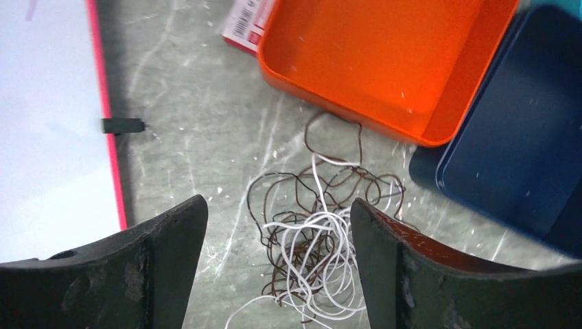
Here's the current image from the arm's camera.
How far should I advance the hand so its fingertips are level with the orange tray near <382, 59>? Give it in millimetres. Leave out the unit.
190
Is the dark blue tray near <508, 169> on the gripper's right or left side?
right
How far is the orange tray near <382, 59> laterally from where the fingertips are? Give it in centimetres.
9.7 to the right
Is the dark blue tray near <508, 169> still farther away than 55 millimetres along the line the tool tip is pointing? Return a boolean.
true
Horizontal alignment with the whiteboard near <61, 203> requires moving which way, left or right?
left
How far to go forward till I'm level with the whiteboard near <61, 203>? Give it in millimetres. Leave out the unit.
49
